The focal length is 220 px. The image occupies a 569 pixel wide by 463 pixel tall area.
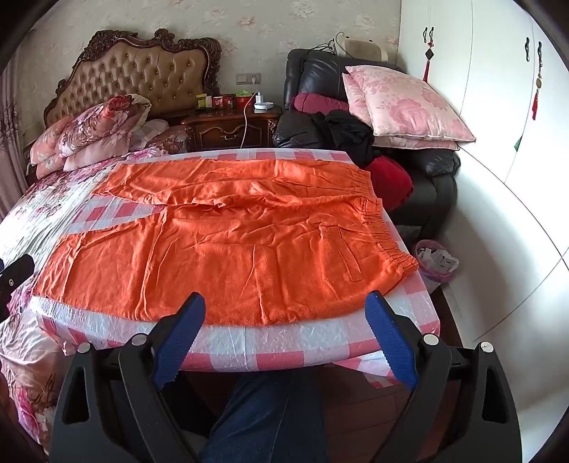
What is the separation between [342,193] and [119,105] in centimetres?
135.9

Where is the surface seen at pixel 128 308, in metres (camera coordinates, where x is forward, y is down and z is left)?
(0.253, 0.105, 0.234)

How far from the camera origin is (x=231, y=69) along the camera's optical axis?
120.5 cm

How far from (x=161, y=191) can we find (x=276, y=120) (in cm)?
90.8

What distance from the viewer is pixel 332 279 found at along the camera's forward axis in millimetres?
307

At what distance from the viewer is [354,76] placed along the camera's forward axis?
0.860m

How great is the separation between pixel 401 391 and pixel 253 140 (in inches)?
57.52

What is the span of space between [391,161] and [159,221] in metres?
0.809

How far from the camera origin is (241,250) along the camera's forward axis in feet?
1.122

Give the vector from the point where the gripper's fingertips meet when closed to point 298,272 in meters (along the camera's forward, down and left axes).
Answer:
(0.190, 0.014, -0.017)

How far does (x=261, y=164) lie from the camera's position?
0.511 meters

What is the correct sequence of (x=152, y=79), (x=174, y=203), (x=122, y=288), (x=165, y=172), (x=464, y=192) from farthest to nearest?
1. (x=152, y=79)
2. (x=464, y=192)
3. (x=165, y=172)
4. (x=174, y=203)
5. (x=122, y=288)

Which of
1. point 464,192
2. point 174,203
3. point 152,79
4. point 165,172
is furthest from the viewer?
point 152,79

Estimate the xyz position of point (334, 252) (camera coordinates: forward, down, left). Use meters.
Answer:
(0.344, 0.024, -0.077)

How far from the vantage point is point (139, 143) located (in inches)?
42.65

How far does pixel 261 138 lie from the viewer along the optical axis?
1181 millimetres

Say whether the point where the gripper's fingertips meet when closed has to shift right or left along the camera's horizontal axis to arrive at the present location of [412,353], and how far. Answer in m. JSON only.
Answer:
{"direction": "right", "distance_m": 0.045}

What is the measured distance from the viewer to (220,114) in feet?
3.660

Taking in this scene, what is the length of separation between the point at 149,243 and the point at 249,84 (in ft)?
4.805

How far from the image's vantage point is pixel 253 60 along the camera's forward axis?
3.841ft

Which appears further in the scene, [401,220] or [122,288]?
[401,220]

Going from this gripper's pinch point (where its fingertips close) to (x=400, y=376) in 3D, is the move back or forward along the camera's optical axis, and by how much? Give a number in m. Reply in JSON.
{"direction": "back", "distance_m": 0.063}

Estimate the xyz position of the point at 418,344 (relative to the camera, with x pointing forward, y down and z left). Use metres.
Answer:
(0.067, 0.042, -0.051)

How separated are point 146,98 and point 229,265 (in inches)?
67.47

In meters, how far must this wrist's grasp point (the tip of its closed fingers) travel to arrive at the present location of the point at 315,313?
0.154

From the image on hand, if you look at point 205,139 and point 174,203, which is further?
point 205,139

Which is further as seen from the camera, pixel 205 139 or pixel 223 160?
pixel 205 139
